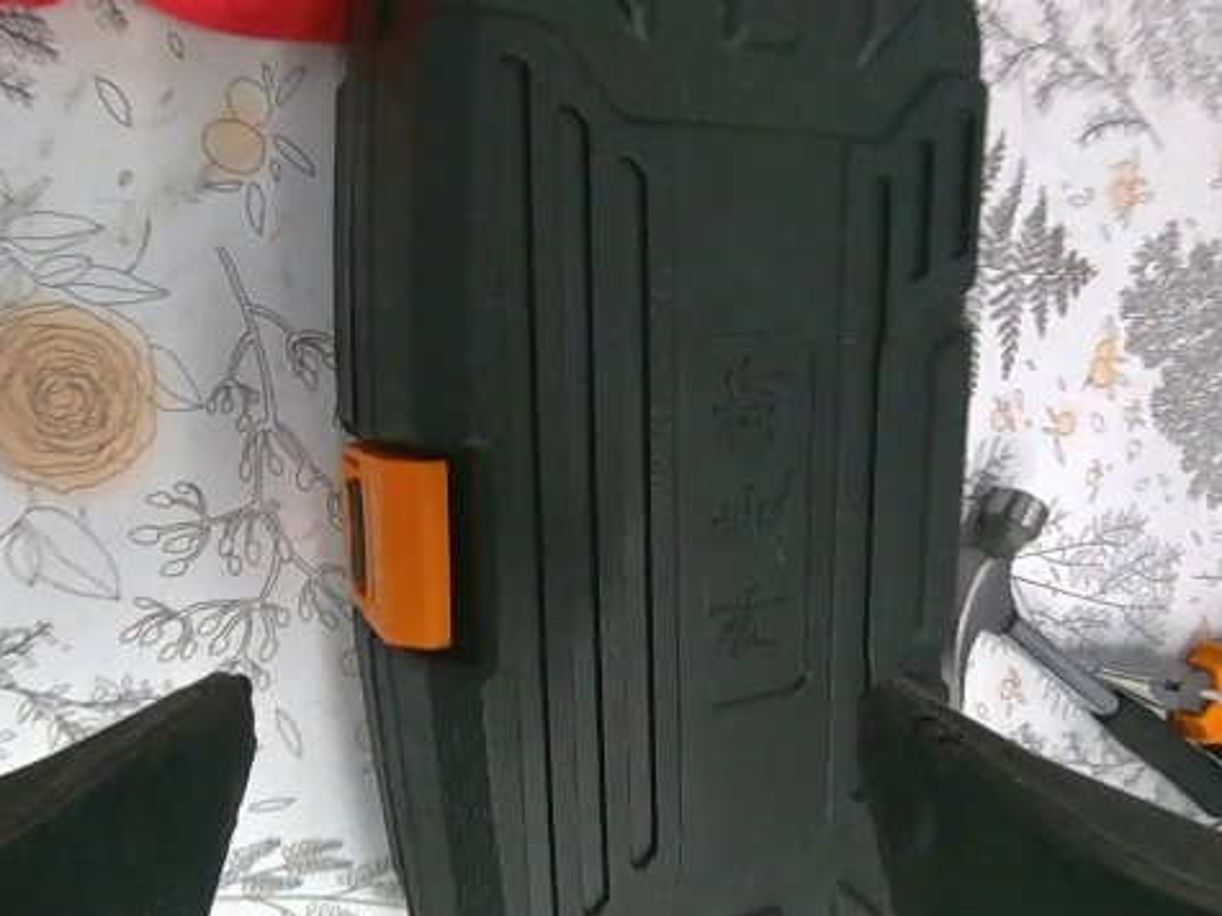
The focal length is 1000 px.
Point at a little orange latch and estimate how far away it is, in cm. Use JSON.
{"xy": [394, 510], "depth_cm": 18.8}
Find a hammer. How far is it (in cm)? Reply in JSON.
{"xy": [1007, 518], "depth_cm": 32.3}
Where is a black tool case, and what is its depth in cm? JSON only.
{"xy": [662, 176], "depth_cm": 18.5}
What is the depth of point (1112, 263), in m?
0.344
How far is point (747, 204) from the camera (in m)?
0.194
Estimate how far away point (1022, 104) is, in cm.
31.1
